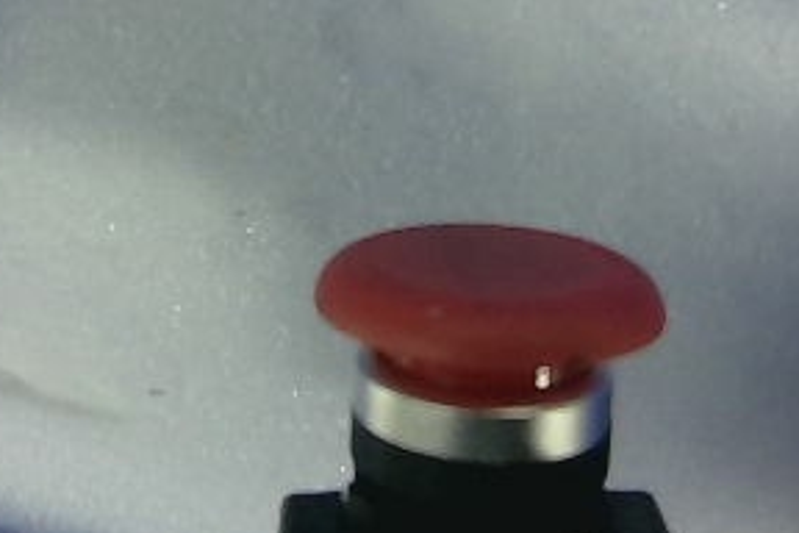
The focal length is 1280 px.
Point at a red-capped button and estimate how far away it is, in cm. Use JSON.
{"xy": [478, 315], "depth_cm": 15.0}
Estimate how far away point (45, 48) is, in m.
0.25
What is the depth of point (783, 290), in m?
0.25
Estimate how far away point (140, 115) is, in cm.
24.7
